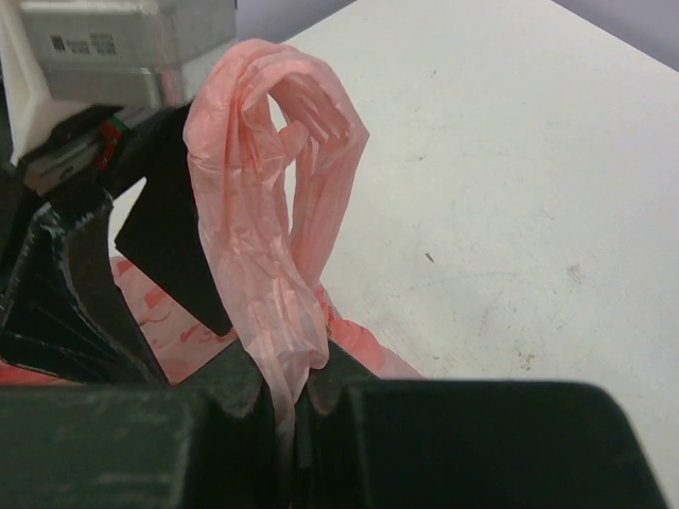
Q: For this image, is the camera closer to the point at x=568, y=262 or not, when compared with the point at x=145, y=356?
A: no
Q: Is the point at x=624, y=343 less than 0.54 meters away from where the picture was taken?
A: yes
Q: whats closer to the camera the point at x=441, y=271 or the point at x=407, y=85
A: the point at x=441, y=271
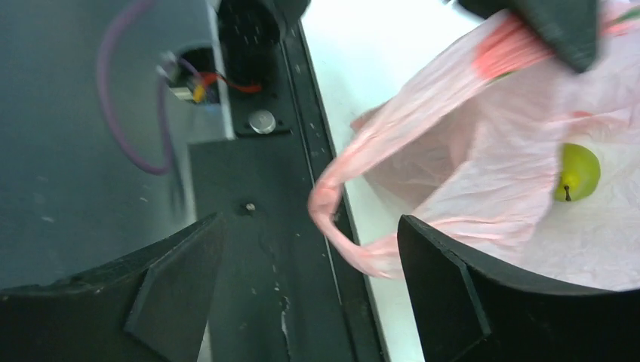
Q: For this image, is the camera closer to the point at x=191, y=63 or not, when compared with the point at x=66, y=246?
A: no
Q: Is the point at x=407, y=110 less than 0.31 meters away from where the picture was taken?
A: yes
Q: whats closer to the camera the point at x=302, y=167 or the point at x=584, y=44
A: the point at x=584, y=44
